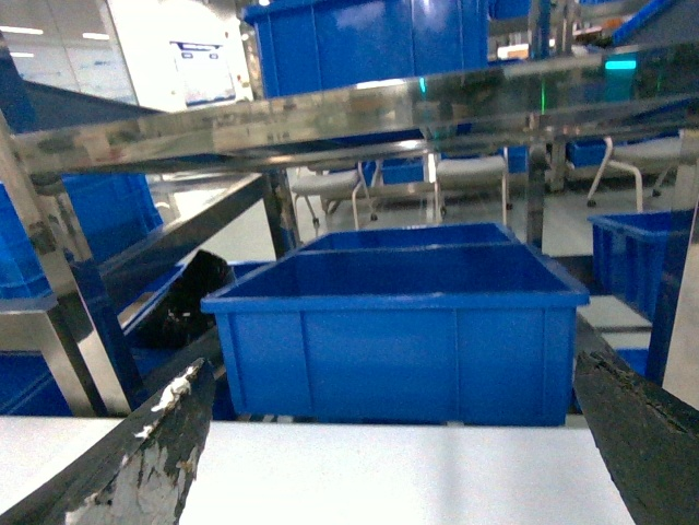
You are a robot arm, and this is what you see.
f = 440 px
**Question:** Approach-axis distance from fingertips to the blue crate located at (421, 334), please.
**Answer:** 13.3 inches

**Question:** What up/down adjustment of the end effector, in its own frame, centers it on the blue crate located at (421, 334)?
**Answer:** 10.4 inches down

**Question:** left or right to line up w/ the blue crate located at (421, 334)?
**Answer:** right

